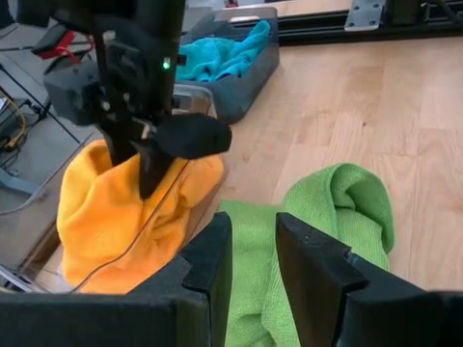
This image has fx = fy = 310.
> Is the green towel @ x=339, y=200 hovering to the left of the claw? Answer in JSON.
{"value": false}
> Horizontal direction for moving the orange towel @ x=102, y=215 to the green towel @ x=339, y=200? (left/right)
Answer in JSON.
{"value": "right"}
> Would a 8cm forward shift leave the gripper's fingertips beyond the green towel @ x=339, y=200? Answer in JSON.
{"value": false}
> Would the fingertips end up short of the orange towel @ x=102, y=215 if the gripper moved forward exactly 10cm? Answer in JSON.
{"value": true}
